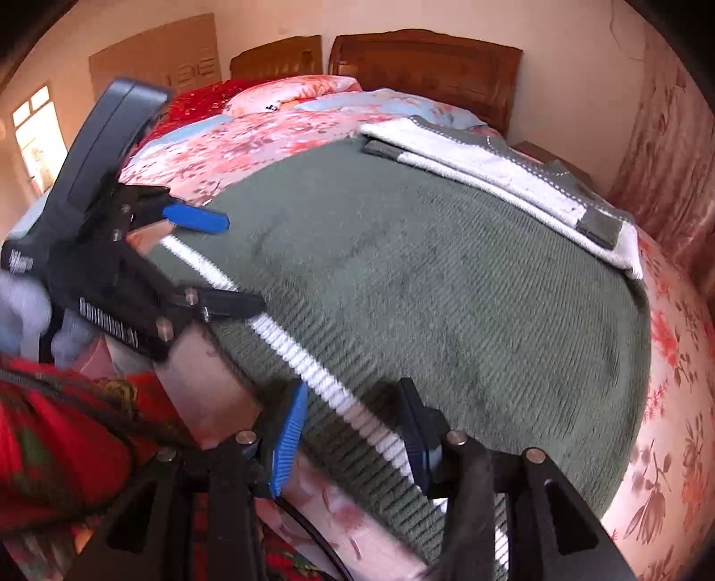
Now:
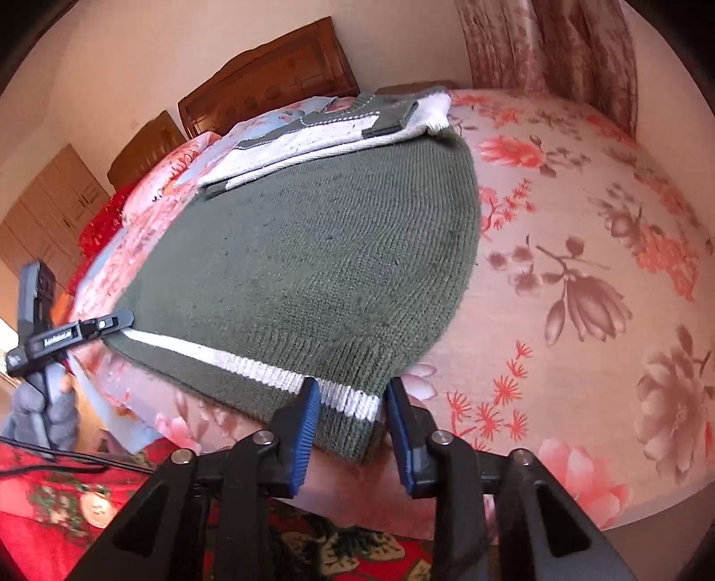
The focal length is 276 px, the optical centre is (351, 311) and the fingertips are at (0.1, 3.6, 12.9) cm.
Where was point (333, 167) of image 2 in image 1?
[541, 239]
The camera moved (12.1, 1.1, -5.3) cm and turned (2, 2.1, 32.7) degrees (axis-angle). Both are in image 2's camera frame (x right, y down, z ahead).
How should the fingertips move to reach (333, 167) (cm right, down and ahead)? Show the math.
Same point in image 1: (541, 239)
Lens distortion: too large to triangulate
Estimated depth ≈ 25.3 cm
Right of the camera ≈ -1.8 cm
Down from the camera ≈ -14.7 cm
From the fingertips = (right, down, depth) − fingertips = (-1.8, -14.7, 25.3) − (0.1, 3.6, 12.9) = (-1.9, -18.3, 12.4) cm
Between the fingers? no
